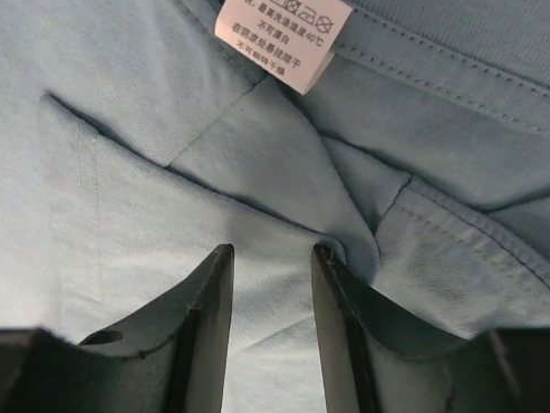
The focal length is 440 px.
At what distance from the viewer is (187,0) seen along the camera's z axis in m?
0.11

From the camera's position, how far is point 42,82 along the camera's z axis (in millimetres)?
151

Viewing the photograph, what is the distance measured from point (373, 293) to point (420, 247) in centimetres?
3.3

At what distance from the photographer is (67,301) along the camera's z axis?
233 millimetres

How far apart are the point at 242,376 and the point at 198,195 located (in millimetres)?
108

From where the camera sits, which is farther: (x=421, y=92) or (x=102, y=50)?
(x=102, y=50)

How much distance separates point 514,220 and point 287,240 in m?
0.07

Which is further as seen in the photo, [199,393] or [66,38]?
[66,38]

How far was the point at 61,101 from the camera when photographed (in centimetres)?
15.3

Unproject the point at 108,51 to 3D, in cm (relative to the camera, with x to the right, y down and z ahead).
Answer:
(-5.1, -4.7, 13.3)

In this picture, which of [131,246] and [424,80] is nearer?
[424,80]

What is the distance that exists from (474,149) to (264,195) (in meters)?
0.06

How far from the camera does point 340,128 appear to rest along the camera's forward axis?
0.12 metres

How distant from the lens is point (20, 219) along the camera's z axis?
20.6cm

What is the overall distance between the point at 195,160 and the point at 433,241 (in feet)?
0.25

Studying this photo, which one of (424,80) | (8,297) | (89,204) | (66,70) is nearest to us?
(424,80)

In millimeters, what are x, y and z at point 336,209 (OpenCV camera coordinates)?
(18, 1, 131)

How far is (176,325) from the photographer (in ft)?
0.27

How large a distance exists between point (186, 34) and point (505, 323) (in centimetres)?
12.5

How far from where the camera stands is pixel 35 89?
0.509 ft

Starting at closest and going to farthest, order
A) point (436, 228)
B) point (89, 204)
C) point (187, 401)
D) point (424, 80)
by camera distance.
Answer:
point (187, 401)
point (424, 80)
point (436, 228)
point (89, 204)

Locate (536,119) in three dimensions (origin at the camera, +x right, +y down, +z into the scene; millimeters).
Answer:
(58, -19, 96)

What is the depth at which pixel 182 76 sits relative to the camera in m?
0.13
